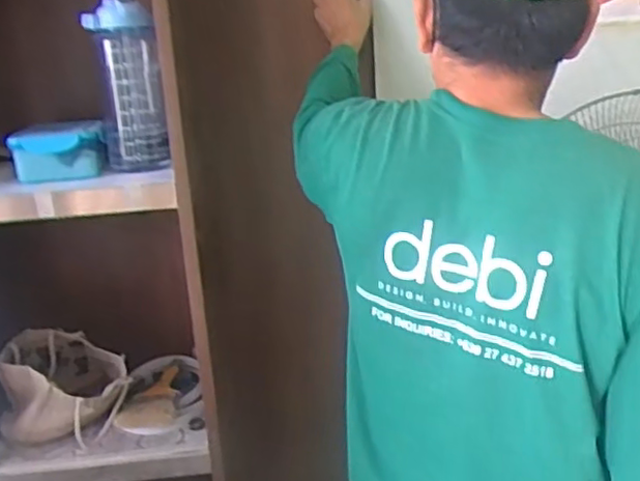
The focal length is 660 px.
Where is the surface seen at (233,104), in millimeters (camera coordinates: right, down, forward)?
(-168, -265, 1291)

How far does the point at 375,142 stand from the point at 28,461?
35.58 inches

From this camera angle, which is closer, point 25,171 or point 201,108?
point 25,171

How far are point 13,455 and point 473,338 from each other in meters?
0.898

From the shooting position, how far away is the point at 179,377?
1.324m

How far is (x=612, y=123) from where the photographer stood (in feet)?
3.609

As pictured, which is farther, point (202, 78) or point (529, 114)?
point (202, 78)

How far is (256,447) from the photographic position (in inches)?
59.81

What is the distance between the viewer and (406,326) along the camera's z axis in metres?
0.723

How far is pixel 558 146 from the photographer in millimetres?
634

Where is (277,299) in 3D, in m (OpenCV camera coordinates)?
(-0.097, 0.132, 1.505)

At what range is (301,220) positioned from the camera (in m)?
1.495

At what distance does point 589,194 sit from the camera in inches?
24.32

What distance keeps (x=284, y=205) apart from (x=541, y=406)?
2.876 feet

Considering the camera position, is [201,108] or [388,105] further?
[201,108]

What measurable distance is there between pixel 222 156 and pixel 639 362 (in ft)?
2.919

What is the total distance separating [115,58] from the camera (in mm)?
1080

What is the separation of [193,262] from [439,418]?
18.12 inches

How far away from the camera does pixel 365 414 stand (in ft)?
2.776

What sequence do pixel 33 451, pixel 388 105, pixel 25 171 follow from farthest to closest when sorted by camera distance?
pixel 33 451 > pixel 25 171 > pixel 388 105

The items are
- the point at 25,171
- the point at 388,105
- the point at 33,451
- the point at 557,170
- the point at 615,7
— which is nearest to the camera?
the point at 557,170

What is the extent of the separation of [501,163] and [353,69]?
0.536 meters

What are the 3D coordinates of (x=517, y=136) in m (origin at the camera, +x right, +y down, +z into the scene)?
(0.195, -0.103, 0.653)
